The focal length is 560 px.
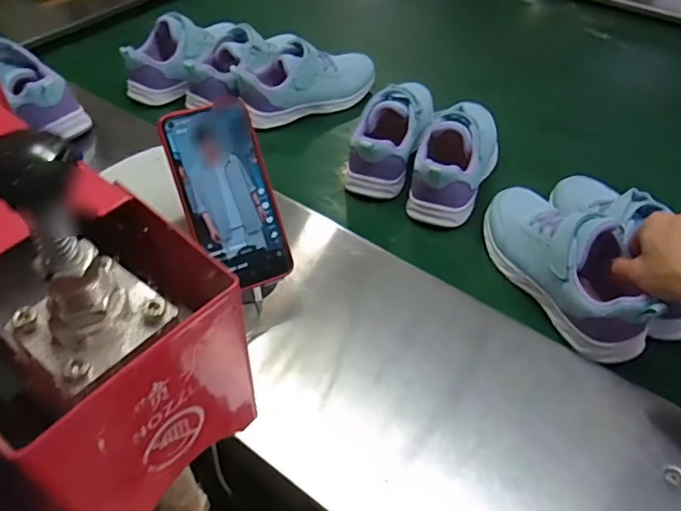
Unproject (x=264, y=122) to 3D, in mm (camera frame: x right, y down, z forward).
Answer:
(-104, -181, 756)

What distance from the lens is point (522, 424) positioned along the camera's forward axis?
18.14 inches

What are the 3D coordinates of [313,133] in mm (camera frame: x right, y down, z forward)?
(-40, -177, 799)

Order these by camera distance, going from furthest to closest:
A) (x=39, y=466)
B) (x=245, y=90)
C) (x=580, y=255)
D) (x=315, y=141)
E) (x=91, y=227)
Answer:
1. (x=315, y=141)
2. (x=245, y=90)
3. (x=580, y=255)
4. (x=91, y=227)
5. (x=39, y=466)

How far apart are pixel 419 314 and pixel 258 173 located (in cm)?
19.8

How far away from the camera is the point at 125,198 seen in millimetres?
189

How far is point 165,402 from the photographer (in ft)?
0.548

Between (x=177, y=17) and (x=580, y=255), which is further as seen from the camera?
(x=177, y=17)

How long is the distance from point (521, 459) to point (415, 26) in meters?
1.037

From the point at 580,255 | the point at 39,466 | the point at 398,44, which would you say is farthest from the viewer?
the point at 398,44

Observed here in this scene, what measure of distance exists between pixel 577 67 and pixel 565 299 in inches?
29.39

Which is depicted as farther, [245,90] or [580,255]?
[245,90]

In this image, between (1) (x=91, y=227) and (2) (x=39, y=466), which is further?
(1) (x=91, y=227)

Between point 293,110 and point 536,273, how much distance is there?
40.5 centimetres

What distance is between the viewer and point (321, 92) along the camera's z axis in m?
0.771

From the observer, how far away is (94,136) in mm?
720

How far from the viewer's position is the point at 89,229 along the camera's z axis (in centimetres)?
18.8

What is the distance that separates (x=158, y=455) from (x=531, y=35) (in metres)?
1.150

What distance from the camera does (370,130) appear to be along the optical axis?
2.189 ft

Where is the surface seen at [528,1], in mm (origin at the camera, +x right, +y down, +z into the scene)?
(369, -498, 1078)

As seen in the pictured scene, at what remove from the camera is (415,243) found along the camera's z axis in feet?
2.023

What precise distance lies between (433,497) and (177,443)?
0.342 metres

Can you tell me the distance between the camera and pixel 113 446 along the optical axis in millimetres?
157
